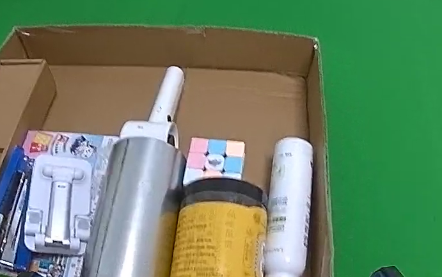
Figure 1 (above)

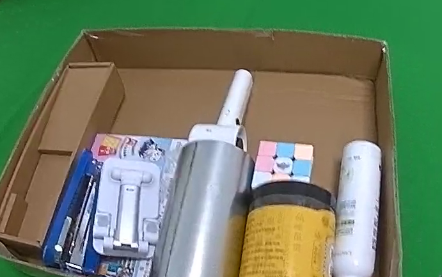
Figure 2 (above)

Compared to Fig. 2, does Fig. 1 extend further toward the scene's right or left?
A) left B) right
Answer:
B)
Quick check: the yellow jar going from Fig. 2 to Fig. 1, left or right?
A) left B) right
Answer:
A)
